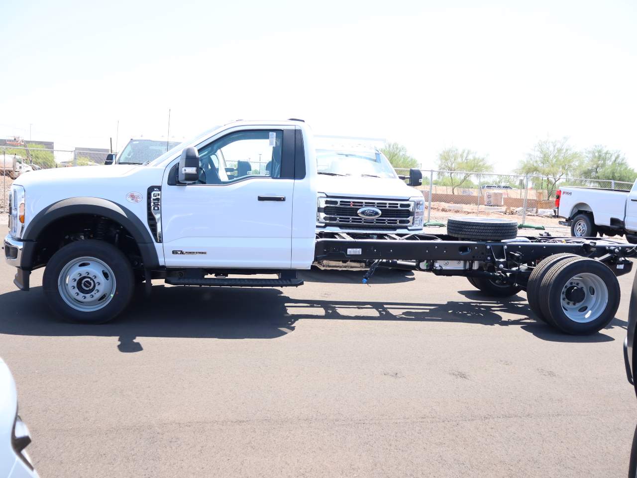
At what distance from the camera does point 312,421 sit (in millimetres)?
4137

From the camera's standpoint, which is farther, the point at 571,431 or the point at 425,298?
the point at 425,298

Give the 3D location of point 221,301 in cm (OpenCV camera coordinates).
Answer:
(-132, 86, 789)

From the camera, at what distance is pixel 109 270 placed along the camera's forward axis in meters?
6.38

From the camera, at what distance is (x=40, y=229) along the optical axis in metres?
6.28

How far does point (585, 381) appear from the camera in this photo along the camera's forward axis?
5258 millimetres

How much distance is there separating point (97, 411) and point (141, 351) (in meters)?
1.44

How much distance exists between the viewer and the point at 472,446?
12.6 ft

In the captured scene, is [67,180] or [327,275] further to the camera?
[327,275]

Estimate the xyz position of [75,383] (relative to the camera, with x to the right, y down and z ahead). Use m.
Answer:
(-1.95, 1.16, 4.65)

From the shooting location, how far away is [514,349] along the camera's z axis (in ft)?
20.2

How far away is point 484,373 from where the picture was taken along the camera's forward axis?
5340 mm

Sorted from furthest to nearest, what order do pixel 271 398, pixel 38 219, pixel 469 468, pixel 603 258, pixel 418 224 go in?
pixel 418 224 > pixel 603 258 > pixel 38 219 > pixel 271 398 > pixel 469 468

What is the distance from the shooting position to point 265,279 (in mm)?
6762

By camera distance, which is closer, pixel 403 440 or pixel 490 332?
pixel 403 440

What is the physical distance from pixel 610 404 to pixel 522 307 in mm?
3725

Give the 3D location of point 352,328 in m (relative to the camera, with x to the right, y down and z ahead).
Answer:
(0.39, 1.05, 6.78)

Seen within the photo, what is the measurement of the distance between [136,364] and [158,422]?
1293mm

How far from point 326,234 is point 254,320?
209cm

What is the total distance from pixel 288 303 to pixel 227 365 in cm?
271

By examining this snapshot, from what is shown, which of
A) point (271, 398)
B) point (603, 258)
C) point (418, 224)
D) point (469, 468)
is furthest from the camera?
point (418, 224)

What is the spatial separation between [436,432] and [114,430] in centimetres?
220

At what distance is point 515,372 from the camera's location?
543cm
